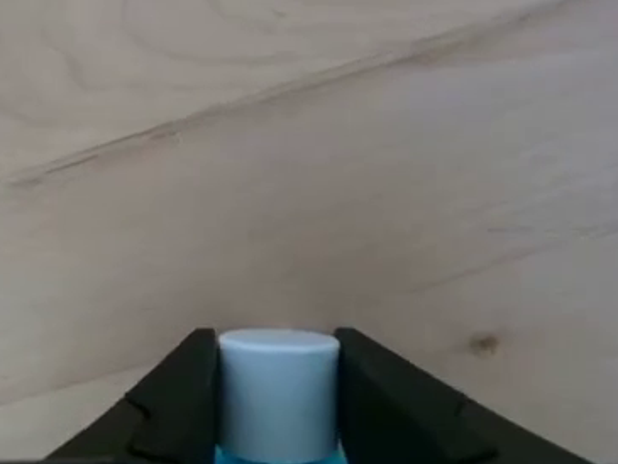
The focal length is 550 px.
Give me the range from the camera to the point at (146, 138). Round it.
11 cm
Work out how far the point at (242, 353) is from the camera's viewpoint. Round it.
10 cm
Need to know the nearer one: the point at (385, 332) or the point at (205, 403).
the point at (205, 403)
